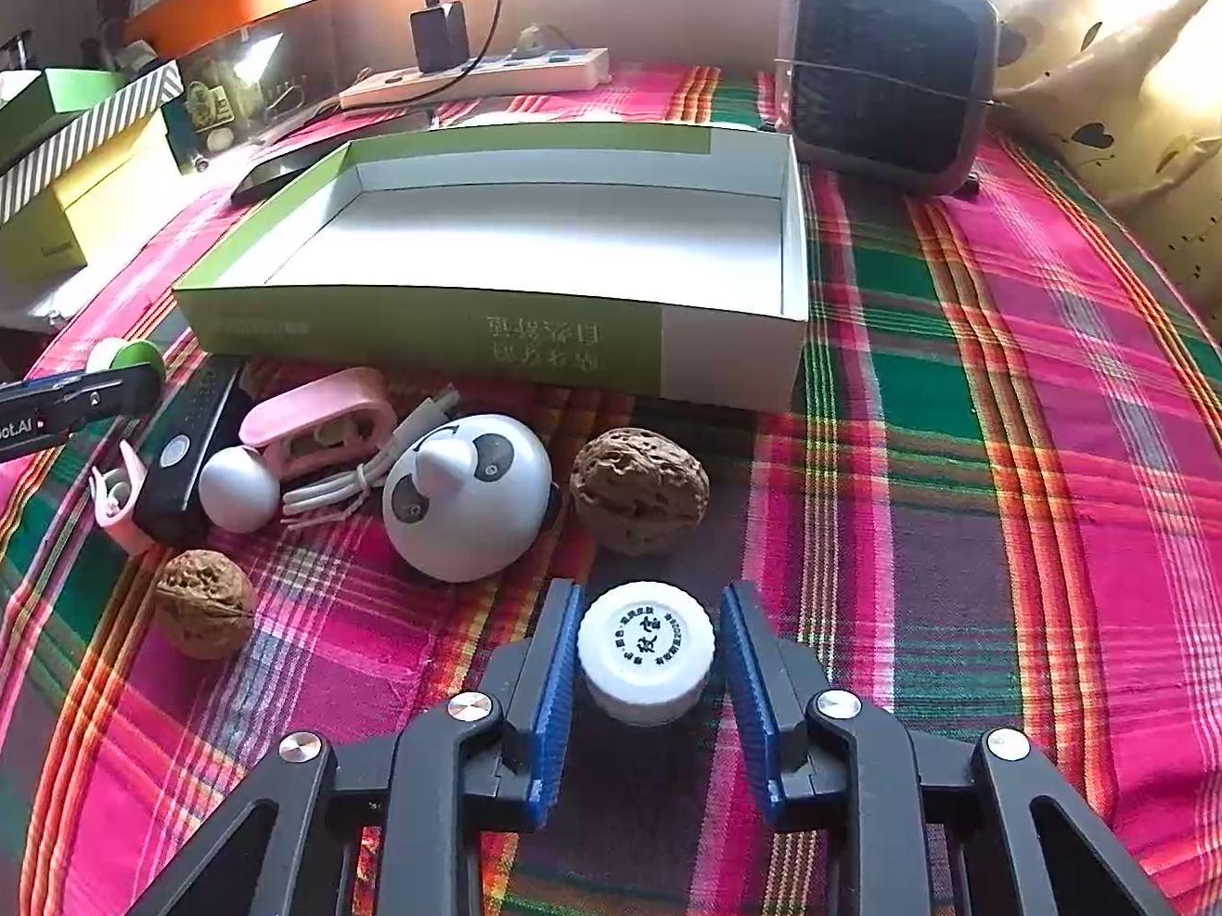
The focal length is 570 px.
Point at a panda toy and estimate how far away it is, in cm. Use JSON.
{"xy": [466, 496], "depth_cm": 12.8}
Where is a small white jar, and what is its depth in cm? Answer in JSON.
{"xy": [647, 649], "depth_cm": 10.6}
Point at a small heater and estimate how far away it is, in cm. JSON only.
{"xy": [893, 73], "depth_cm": 22.4}
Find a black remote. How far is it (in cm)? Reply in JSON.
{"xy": [187, 449], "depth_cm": 13.4}
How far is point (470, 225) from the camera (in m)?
0.245
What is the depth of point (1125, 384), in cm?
18.1
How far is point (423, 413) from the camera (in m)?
0.147
